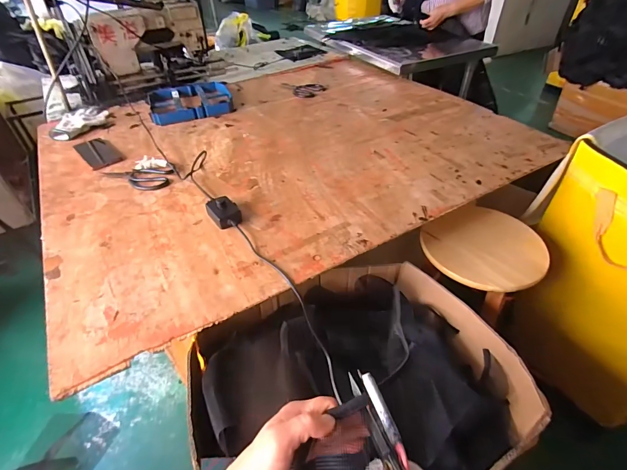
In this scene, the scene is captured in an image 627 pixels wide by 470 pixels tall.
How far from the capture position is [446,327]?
2.467 ft

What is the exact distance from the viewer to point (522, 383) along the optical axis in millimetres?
595

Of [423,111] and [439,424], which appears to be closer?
[439,424]

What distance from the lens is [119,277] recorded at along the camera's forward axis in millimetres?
595

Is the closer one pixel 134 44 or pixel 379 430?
pixel 379 430

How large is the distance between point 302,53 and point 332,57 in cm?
14.2

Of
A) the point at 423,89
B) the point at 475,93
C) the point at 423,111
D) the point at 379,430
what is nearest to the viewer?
the point at 379,430

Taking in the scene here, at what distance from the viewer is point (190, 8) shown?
1362mm

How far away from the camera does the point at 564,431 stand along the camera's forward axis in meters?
1.10

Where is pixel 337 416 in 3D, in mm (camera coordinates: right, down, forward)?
(22, 167, 314)

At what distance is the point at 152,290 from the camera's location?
568 millimetres

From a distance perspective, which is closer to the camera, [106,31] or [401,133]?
[401,133]

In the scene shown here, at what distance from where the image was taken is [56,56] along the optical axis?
1.11m

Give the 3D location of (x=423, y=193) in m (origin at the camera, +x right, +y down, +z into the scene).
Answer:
(0.242, -0.091, 0.753)

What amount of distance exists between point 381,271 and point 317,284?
0.15 m

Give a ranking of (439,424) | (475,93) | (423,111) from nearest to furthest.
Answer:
(439,424)
(423,111)
(475,93)

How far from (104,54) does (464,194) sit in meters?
1.36

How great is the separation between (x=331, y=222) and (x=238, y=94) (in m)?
0.81

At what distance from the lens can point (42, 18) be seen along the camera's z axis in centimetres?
100.4

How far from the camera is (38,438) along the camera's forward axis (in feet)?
3.69

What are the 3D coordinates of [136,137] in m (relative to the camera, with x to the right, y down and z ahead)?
(-0.517, -0.286, 1.004)

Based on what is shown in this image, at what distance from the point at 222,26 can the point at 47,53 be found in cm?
145.7

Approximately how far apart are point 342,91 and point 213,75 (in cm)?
53.2
